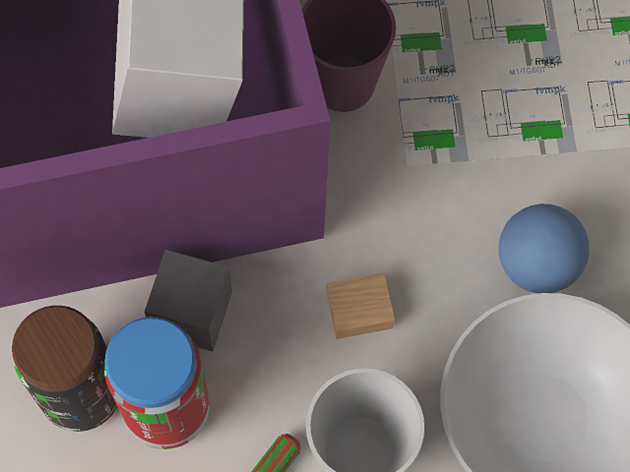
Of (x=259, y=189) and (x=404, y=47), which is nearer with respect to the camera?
(x=259, y=189)

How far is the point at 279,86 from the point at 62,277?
21.1 centimetres

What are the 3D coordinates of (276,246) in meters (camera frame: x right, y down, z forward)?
(-0.030, 0.008, 1.140)

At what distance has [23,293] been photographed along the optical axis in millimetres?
1108

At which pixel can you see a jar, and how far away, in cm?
(157,382), 96.7 cm

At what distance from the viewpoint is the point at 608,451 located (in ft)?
3.557

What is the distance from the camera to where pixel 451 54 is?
120.2cm

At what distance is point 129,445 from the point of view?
1.092 meters

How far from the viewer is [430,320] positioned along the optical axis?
3.698ft

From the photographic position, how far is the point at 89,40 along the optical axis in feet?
3.933

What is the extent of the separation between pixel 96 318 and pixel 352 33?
29.5 cm

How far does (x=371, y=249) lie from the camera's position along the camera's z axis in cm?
114.6

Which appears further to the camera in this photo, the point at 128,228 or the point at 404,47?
the point at 404,47

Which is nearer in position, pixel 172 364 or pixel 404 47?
pixel 172 364

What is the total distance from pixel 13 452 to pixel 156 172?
0.876 feet

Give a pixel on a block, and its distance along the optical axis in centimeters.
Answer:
[359,305], 110.8 centimeters

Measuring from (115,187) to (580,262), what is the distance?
1.144ft

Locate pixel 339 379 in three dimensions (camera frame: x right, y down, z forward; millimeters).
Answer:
(16, 98, 1023)

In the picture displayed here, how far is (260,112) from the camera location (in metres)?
1.180
